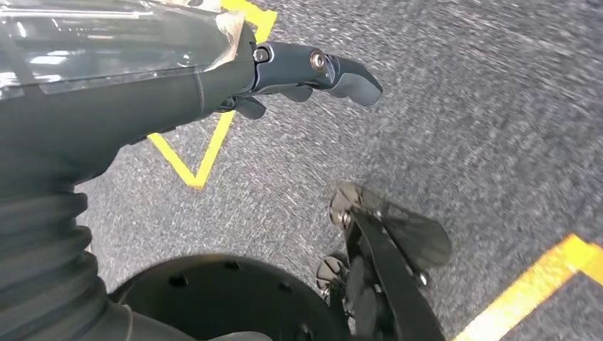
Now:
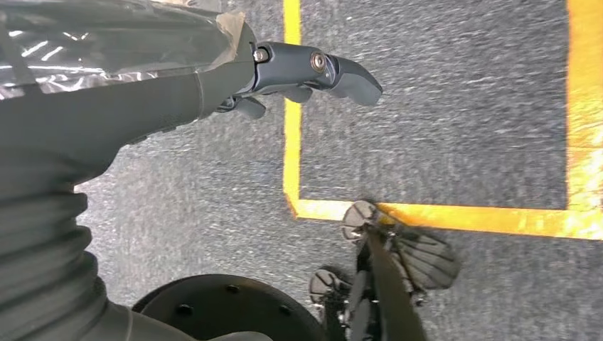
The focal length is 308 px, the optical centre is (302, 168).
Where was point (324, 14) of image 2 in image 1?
out of view
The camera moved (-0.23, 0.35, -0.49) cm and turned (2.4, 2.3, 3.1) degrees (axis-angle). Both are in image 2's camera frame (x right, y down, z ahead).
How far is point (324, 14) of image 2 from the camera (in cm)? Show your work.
In image 1: out of view, so can't triangulate
Depth by eye ≈ 41.4 cm
